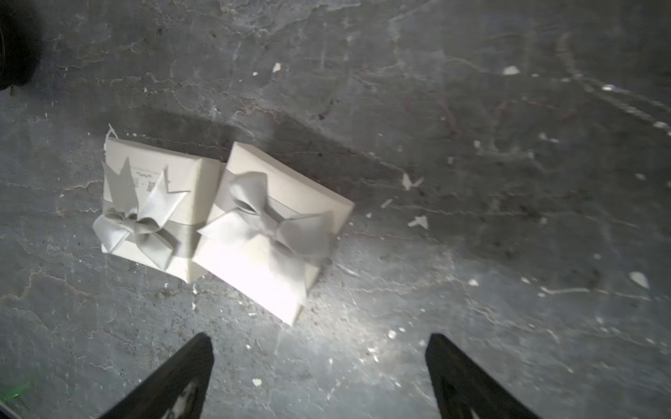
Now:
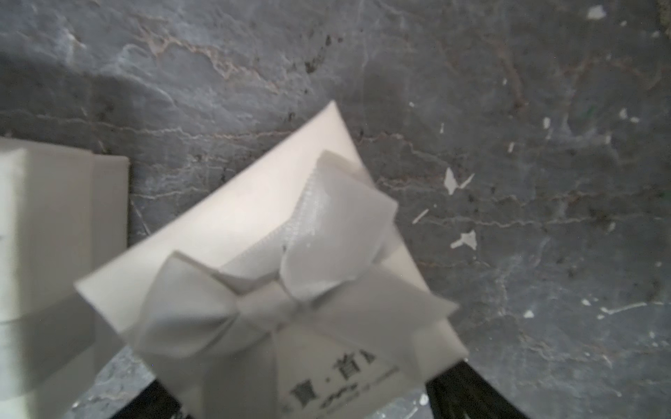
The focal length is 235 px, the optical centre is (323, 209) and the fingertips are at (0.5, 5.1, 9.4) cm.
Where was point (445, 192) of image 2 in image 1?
[403, 188]
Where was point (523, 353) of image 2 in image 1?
[471, 314]
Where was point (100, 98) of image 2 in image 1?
[223, 136]
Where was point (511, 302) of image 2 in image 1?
[457, 271]
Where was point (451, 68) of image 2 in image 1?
[404, 112]
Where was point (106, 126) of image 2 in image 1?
[224, 149]
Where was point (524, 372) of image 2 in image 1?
[472, 329]
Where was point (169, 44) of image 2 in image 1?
[254, 109]
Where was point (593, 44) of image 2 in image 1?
[510, 90]
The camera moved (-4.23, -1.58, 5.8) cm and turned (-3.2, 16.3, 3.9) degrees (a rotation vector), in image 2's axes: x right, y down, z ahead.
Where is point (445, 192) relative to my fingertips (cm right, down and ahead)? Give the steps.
Match in image 1: (403, 188)
Lens distortion: small
Corrected for the turn = (403, 188) rotated by (3.2, -16.3, -3.9) degrees = (332, 173)
Shift in x = 332 - 445 = -113 px
Pixels from centre = 332 - 323 = 9 px
Depth = (focal length · move right - pixels from centre · move ahead) / shift = (235 · (-4.23) - 9 · 5.8) / (-113) = (-994.05 - 52.2) / (-113) = -1046.25 / (-113) = 9.3 cm
Right of the camera = (x - centre x) · depth / focal length = (445 - 323) · 9.3 / 235 = 4.8 cm
Down from the camera = (y - centre y) · depth / focal length = (192 - 209) · 9.3 / 235 = -0.7 cm
Offset = (right, down, depth) - fingertips = (4.8, -0.7, 9.3) - (0.5, 5.1, 9.4) = (4.3, -5.8, -0.1) cm
Is that point where the fingertips would close? no
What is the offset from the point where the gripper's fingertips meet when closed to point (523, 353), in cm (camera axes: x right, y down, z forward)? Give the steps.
Match in image 1: (471, 314)
Lens distortion: small
Corrected for the turn = (471, 314) rotated by (3.2, -16.3, -3.9) degrees = (393, 280)
Shift in x = 393 - 523 = -130 px
Pixels from centre = 393 - 323 = 70 px
Depth = (focal length · move right - pixels from centre · move ahead) / shift = (235 · (-4.23) - 70 · 5.8) / (-130) = (-994.05 - 406) / (-130) = -1400.05 / (-130) = 10.8 cm
Right of the camera ≈ 9.3 cm
Down from the camera ≈ 6.2 cm
Offset = (right, down, depth) - fingertips = (9.3, 6.2, 10.8) - (0.5, 5.1, 9.4) = (8.8, 1.1, 1.4) cm
Is that point where the fingertips would close? no
